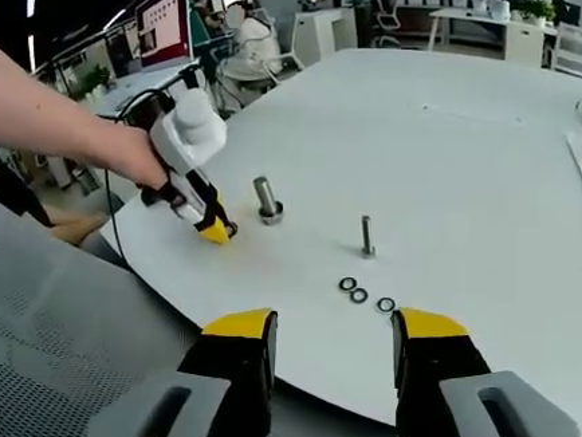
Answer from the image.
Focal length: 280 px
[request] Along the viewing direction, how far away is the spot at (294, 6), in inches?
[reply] About 175.0 in.
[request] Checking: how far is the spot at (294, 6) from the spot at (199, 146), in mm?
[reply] About 5850 mm.
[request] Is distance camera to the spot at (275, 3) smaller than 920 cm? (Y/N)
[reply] Y.
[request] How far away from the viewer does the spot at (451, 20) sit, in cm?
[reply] About 343.1 cm.
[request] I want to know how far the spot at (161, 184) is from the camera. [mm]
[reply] About 300 mm.
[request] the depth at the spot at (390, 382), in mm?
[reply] About 217 mm.
